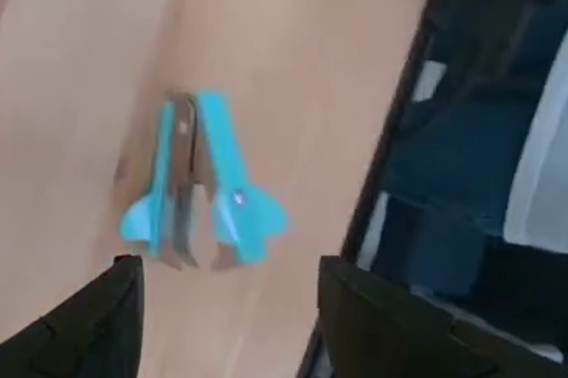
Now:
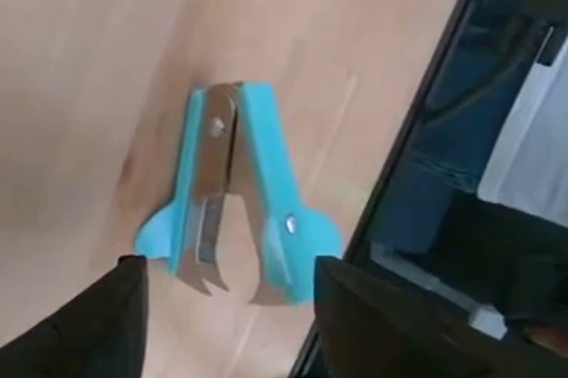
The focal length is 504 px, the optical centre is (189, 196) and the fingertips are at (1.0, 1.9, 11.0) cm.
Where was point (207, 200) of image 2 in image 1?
[177, 190]
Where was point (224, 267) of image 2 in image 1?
[193, 246]
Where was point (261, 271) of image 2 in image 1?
[216, 237]
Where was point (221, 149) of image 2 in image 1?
[185, 147]
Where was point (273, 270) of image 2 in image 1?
[228, 236]
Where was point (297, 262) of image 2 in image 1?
[247, 229]
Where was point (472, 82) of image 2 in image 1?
[438, 101]
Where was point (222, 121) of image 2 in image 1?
[186, 124]
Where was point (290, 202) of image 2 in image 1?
[238, 180]
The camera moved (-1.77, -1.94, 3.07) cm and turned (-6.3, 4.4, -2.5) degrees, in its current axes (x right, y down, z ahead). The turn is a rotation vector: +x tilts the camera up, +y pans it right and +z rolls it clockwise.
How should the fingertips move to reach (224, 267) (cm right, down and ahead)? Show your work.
Match in image 1: (193, 246)
Lens distortion: small
With the camera's turn undone = (193, 246) rotated by (6.3, -4.4, 2.5) degrees = (153, 190)
Shift in y = 190 - 267 = -77 px
Pixels from centre = 190 - 196 = -6 px
Depth = (focal length * move down - pixels from centre * move ahead) / shift = (504 * (-1.94) - (-6) * 3.07) / (-77) = (-977.76 - (-18.42)) / (-77) = -959.34 / (-77) = 12.5 cm
Right of the camera = (x - centre x) * depth / focal length = (224 - 189) * 12.5 / 504 = 0.9 cm
Down from the camera = (y - centre y) * depth / focal length = (267 - 196) * 12.5 / 504 = 1.8 cm
From the fingertips = (right, down, depth) - fingertips = (0.9, 1.8, 12.5) - (1.0, 1.9, 11.0) = (-0.1, -0.1, 1.5) cm
Between the fingers? no
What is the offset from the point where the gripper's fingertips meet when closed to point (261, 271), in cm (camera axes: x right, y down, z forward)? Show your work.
Match in image 1: (216, 237)
Lens distortion: small
With the camera's turn undone = (216, 237) rotated by (6.3, -4.4, 2.5) degrees = (177, 182)
Shift in y = 182 - 271 = -89 px
Pixels from centre = 182 - 196 = -14 px
Depth = (focal length * move down - pixels from centre * move ahead) / shift = (504 * (-1.94) - (-14) * 3.07) / (-89) = (-977.76 - (-42.98)) / (-89) = -934.78 / (-89) = 10.5 cm
Right of the camera = (x - centre x) * depth / focal length = (261 - 189) * 10.5 / 504 = 1.5 cm
Down from the camera = (y - centre y) * depth / focal length = (271 - 196) * 10.5 / 504 = 1.6 cm
From the fingertips = (right, down, depth) - fingertips = (1.5, 1.6, 10.5) - (1.0, 1.9, 11.0) = (0.5, -0.3, -0.5) cm
Between the fingers? yes
